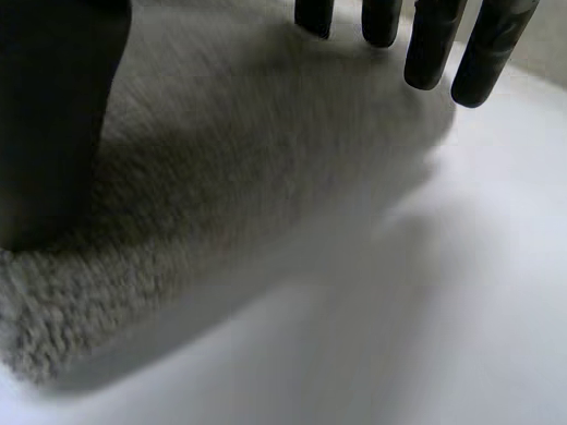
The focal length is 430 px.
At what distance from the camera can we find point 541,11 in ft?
1.861

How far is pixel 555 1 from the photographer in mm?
553

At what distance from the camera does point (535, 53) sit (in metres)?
0.587

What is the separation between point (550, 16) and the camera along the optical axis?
0.562m

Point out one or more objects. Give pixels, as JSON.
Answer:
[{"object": "towel", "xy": [236, 144]}]
